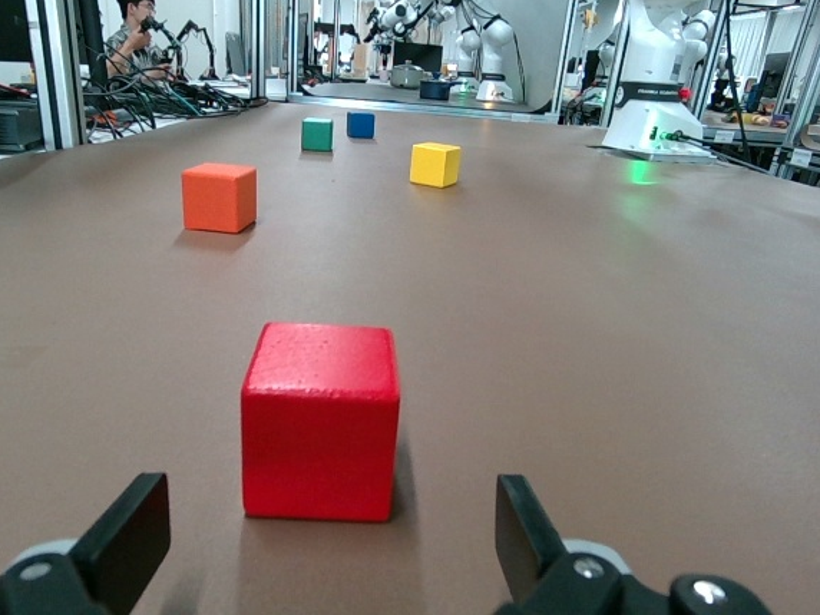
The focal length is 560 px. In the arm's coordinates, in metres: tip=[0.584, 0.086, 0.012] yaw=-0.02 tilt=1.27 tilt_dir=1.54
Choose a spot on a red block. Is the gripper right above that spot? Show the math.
Red block: at (321, 422)
Going straight down, the gripper lands at: (332, 545)
Offset right in the picture: about -0.004 m
Offset up in the picture: about 0.012 m
Picture right, in the arm's axes = (cos(yaw), sin(yaw)) = (cos(-0.02), sin(-0.02)) = (1.000, -0.020)
Picture up, in the arm's axes = (-sin(yaw), cos(yaw)) = (0.020, 1.000)
Move = offset right * picture right + offset up * picture up = -0.004 * (1.000, -0.020) + 0.012 * (0.020, 1.000) = (-0.004, 0.012) m
Target = tip + move = (0.584, 0.086) + (-0.004, 0.012) = (0.580, 0.098) m
Distance to move = sqrt((-0.004)^2 + 0.012^2) = 0.013 m
Lined up (within 0.02 m)? 0.013 < 0.02, so yes
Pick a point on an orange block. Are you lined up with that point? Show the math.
Orange block: at (221, 198)
Going straight down, the gripper lands at: (332, 545)
Offset right in the picture: about -0.112 m
Offset up in the picture: about 0.323 m
Picture right, in the arm's axes = (cos(yaw), sin(yaw)) = (cos(-0.02), sin(-0.02)) = (1.000, -0.020)
Picture up, in the arm's axes = (-sin(yaw), cos(yaw)) = (0.020, 1.000)
Move = offset right * picture right + offset up * picture up = -0.112 * (1.000, -0.020) + 0.323 * (0.020, 1.000) = (-0.106, 0.325) m
Target = tip + move = (0.584, 0.086) + (-0.106, 0.325) = (0.478, 0.411) m
Distance to move = sqrt((-0.106)^2 + 0.325^2) = 0.342 m
Lined up (within 0.02 m)? 0.342 >= 0.02, so no
